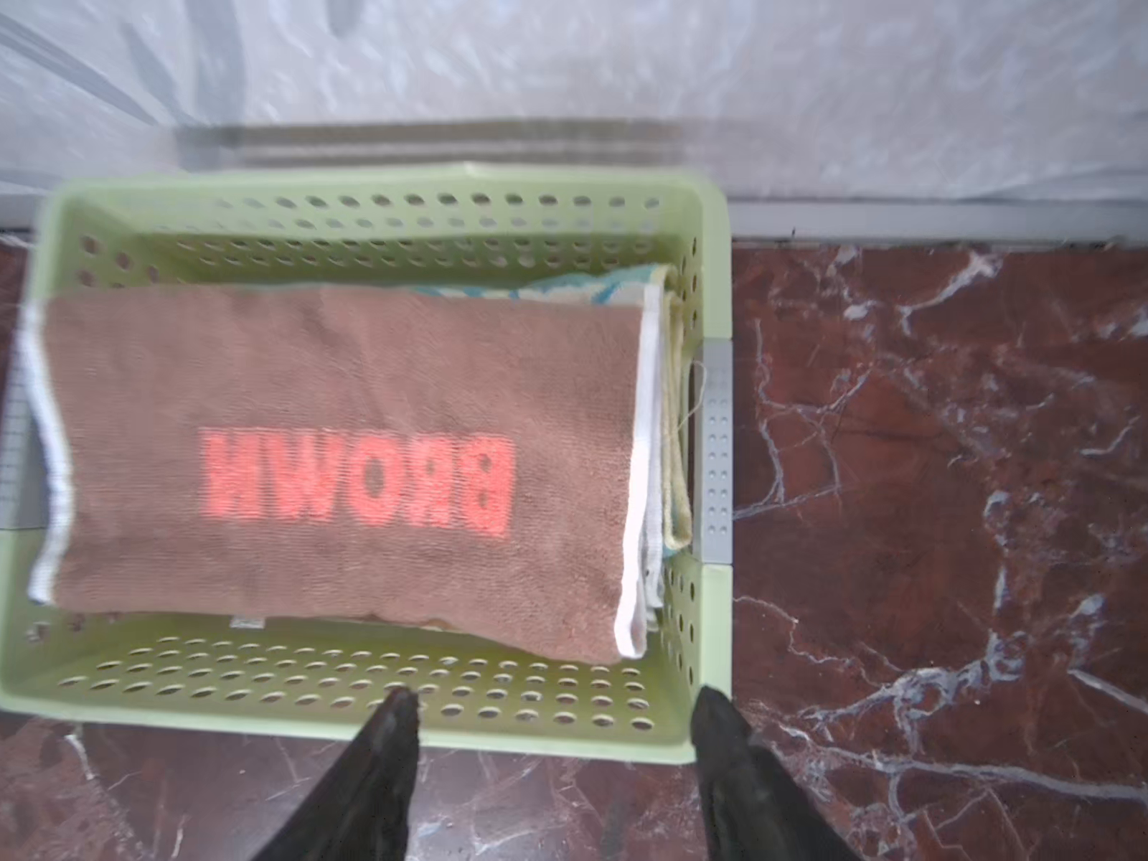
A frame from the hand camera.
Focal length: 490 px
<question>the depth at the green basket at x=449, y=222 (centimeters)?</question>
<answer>around 22.8 centimeters</answer>
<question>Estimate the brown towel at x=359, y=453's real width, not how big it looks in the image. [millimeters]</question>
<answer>around 135 millimeters</answer>
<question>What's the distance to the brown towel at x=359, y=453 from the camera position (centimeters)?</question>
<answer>around 21.5 centimeters</answer>
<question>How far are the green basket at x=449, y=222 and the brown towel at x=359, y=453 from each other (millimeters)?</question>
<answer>around 108 millimeters</answer>
